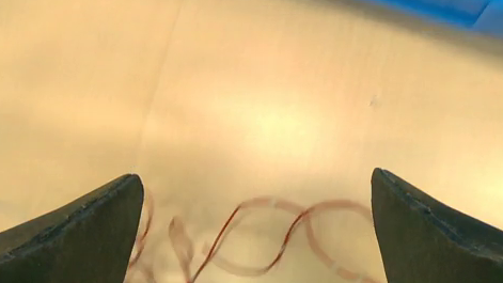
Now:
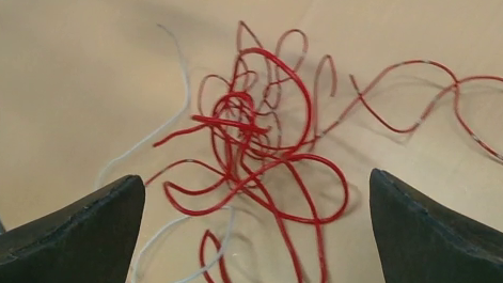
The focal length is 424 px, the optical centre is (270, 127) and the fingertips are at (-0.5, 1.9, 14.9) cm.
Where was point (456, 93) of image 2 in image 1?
[306, 222]
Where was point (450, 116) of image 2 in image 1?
[306, 246]
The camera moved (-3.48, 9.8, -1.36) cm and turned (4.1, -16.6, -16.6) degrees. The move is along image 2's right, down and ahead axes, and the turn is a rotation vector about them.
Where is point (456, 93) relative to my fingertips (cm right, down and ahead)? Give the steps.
Same point in image 1: (306, 222)
Lens distortion: small
With the camera's turn undone = (306, 222) rotated by (-4.1, 16.6, 16.6) degrees = (400, 287)
Disparity in y = 287 - 93 = 194 px
Pixels from centre = 287 - 127 = 160 px
Depth = (focal length * move down - pixels from centre * move ahead) / disparity = (424 * 9.8 - 160 * (-1.36)) / 194 = (4155.2 - (-217.6)) / 194 = 4372.8 / 194 = 22.5 cm
Right of the camera = (x - centre x) * depth / focal length = (456 - 270) * 22.5 / 424 = 9.9 cm
Down from the camera = (y - centre y) * depth / focal length = (93 - 127) * 22.5 / 424 = -1.8 cm
Offset = (right, down, depth) - fingertips = (9.9, -1.8, 22.5) - (-0.5, 1.9, 14.9) = (10.4, -3.7, 7.6) cm
Would the fingertips close on that exact spot? no
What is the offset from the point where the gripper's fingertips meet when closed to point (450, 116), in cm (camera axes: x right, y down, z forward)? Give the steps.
Same point in image 1: (306, 246)
Lens distortion: small
With the camera's turn undone = (306, 246) rotated by (-4.1, 16.6, 16.6) degrees = (393, 312)
Disparity in y = 312 - 116 = 196 px
Pixels from centre = 312 - 127 = 185 px
Depth = (focal length * move down - pixels from centre * move ahead) / disparity = (424 * 9.8 - 185 * (-1.36)) / 196 = (4155.2 - (-251.6)) / 196 = 4406.8 / 196 = 22.5 cm
Right of the camera = (x - centre x) * depth / focal length = (450 - 270) * 22.5 / 424 = 9.6 cm
Down from the camera = (y - centre y) * depth / focal length = (116 - 127) * 22.5 / 424 = -0.6 cm
Offset = (right, down, depth) - fingertips = (9.6, -0.6, 22.5) - (-0.5, 1.9, 14.9) = (10.1, -2.5, 7.6) cm
Would the fingertips close on that exact spot? no
